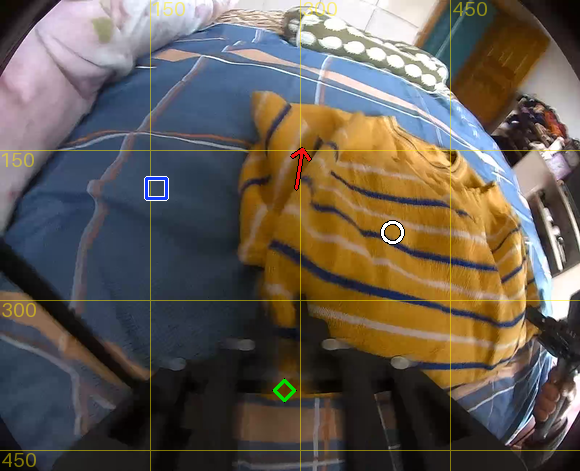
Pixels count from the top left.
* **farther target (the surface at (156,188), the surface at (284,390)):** the surface at (156,188)
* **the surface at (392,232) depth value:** 6 inches
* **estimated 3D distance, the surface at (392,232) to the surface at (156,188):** 7 inches
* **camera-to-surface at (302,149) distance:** 6 inches
